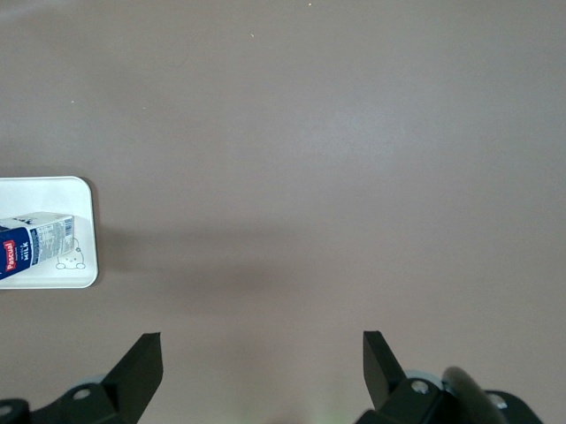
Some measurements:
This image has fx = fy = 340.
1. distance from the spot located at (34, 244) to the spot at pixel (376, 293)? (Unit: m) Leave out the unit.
0.605
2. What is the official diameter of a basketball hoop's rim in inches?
18 inches
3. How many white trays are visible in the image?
There is one white tray visible.
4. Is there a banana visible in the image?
No, there is no banana visible.
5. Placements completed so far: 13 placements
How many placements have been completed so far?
13 placements
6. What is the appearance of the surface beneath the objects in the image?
It is a plain, smooth, greyish-beige surface.
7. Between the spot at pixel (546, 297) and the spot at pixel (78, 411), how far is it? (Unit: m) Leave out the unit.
0.783
